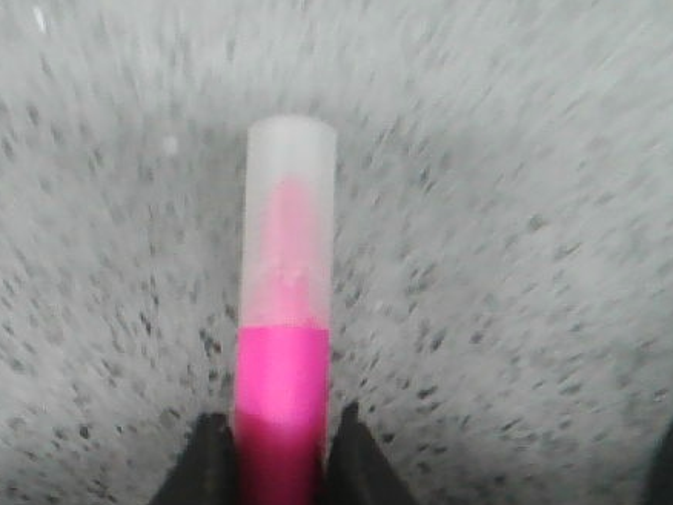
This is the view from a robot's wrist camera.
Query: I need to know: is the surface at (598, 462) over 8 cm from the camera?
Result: Yes.
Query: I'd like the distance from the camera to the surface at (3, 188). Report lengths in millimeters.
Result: That's 164 mm.
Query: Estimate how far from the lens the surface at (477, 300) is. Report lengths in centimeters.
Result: About 17.4 cm.
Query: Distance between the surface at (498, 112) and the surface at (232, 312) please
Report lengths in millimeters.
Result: About 79 mm.
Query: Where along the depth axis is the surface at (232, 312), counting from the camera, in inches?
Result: Roughly 6.5 in.
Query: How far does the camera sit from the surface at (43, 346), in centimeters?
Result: It's about 15.8 cm away.
